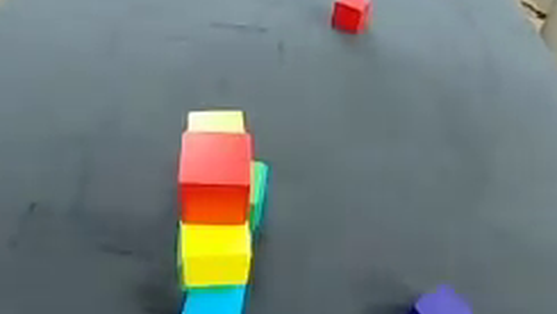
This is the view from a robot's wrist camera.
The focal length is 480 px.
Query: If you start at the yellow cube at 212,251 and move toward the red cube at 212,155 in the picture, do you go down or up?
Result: Up.
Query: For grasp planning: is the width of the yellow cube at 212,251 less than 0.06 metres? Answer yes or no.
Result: Yes.
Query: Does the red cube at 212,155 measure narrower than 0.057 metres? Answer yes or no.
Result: Yes.
